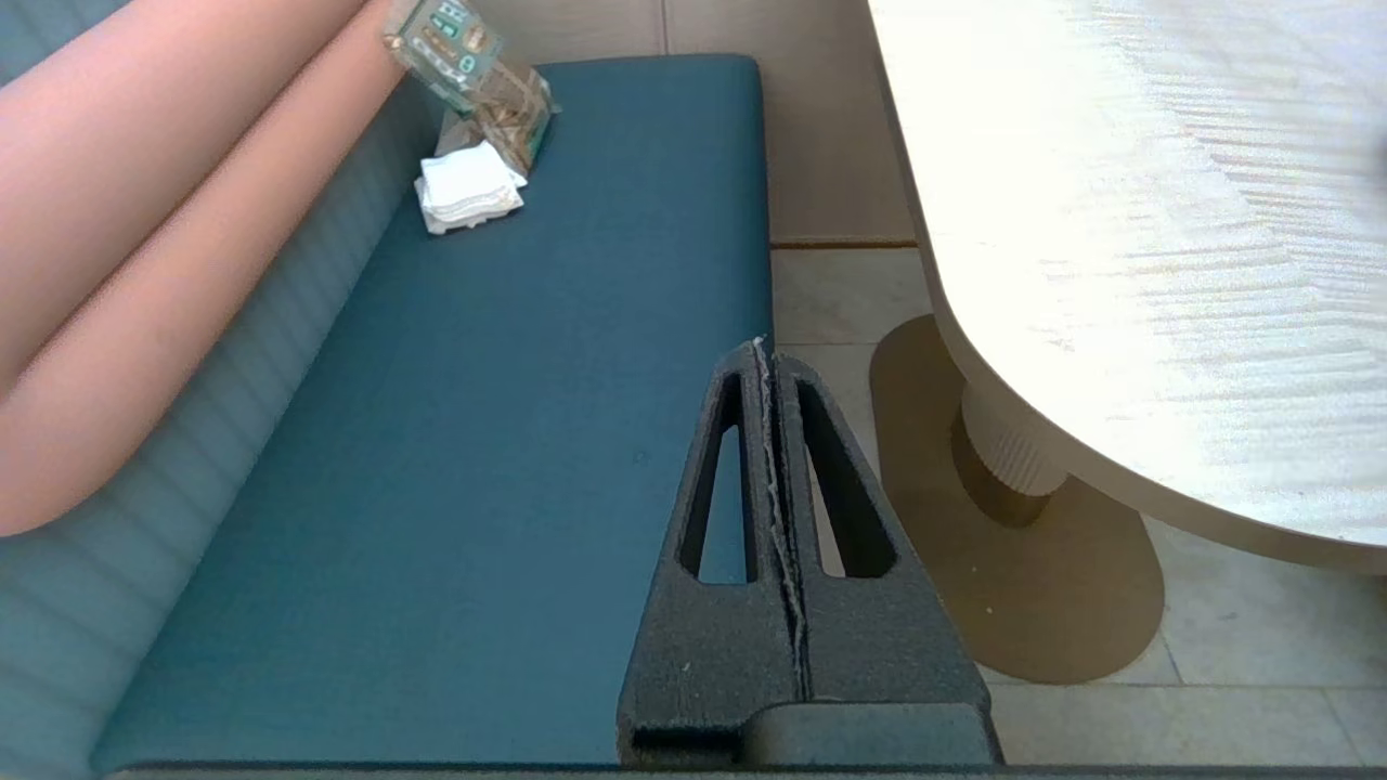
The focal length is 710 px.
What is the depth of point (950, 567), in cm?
108.3
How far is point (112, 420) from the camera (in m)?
0.536
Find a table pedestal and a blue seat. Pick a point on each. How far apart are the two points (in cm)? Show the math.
Table pedestal: pixel (1033, 548), depth ≈ 109.7 cm
Blue seat: pixel (402, 624), depth ≈ 61.2 cm
Offset in the image plane ≈ 78.7 cm
Depth offset = 109.7 − 61.2 = 48.5 cm
Total distance = √(offset in the image plane² + depth offset²) = √(78.7² + 48.5²) = 92.4 cm
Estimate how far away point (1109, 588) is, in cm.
104.7
